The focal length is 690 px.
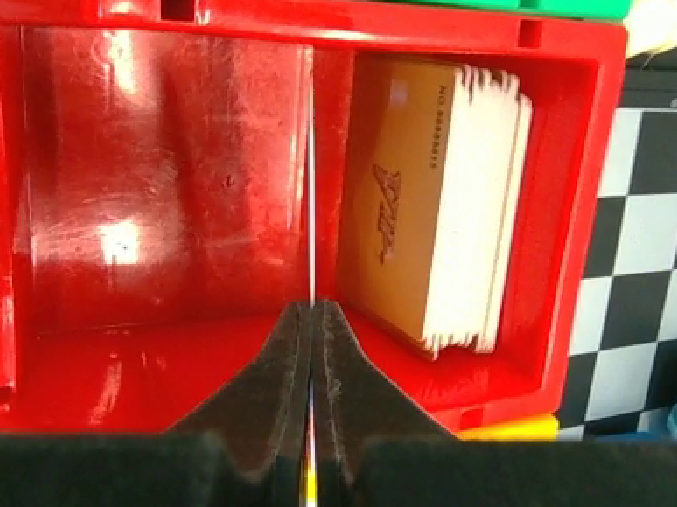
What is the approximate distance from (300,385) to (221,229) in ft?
0.483

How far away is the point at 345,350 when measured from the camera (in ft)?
0.365

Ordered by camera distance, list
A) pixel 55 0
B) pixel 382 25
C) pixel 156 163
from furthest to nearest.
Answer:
1. pixel 156 163
2. pixel 382 25
3. pixel 55 0

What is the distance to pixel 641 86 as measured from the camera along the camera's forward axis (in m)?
0.270

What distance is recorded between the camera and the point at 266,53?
22.3 cm

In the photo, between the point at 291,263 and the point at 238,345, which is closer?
the point at 238,345

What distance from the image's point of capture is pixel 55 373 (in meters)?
0.200

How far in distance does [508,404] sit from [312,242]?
8.9 centimetres

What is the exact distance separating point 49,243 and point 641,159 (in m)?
0.229

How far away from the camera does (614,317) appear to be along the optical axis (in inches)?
12.01

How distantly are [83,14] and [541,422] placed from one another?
6.94 inches

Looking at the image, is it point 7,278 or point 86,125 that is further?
point 86,125

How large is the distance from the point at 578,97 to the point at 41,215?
6.47 inches

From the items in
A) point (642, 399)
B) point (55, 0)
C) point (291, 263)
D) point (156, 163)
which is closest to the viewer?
point (55, 0)

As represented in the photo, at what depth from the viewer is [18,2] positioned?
0.138 metres

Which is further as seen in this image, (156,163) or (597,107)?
(156,163)

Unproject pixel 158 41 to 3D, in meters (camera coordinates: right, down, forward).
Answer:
(-0.056, -0.066, 0.208)

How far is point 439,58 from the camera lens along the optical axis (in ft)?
0.669

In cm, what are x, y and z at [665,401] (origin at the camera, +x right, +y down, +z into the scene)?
(15.8, 7.1, 33.8)

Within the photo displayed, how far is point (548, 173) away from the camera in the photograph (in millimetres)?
206

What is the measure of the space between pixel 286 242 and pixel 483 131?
0.272 ft

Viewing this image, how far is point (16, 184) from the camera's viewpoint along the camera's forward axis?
0.178 m

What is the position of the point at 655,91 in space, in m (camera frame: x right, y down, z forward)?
(0.127, -0.065, 0.275)
